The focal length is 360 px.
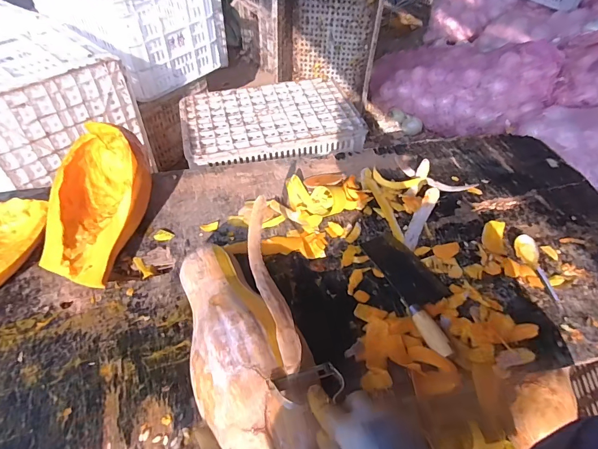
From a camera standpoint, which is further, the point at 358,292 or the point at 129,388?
the point at 358,292

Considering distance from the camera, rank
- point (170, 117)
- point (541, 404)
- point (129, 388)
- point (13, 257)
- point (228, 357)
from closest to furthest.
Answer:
point (228, 357)
point (129, 388)
point (13, 257)
point (541, 404)
point (170, 117)

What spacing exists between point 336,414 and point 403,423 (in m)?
0.231

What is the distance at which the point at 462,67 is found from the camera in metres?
1.416

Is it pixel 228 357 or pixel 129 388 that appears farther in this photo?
pixel 129 388

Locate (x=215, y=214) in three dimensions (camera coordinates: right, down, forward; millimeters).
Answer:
(-183, -22, 788)

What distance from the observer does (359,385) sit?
1.781 feet

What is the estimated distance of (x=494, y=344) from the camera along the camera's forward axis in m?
0.587

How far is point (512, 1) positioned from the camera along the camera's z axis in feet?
6.208

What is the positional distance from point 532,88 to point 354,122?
74.3cm

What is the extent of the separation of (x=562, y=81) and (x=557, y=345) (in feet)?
3.771

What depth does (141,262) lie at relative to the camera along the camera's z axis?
2.311ft

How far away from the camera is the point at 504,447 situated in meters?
0.725

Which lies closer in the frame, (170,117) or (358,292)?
(358,292)

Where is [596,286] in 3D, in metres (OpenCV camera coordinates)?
(0.560, 0.117, 0.681)

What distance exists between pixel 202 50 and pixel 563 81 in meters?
1.297

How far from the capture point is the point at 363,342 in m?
0.590

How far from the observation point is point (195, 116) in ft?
3.555

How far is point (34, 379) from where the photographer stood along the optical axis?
21.54 inches

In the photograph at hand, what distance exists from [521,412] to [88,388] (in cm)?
76.7

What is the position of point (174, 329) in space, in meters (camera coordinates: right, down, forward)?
(-0.209, 0.177, 0.606)

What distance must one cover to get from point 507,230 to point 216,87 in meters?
1.476

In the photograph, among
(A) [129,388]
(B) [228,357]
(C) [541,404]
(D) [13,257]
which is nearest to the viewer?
(B) [228,357]
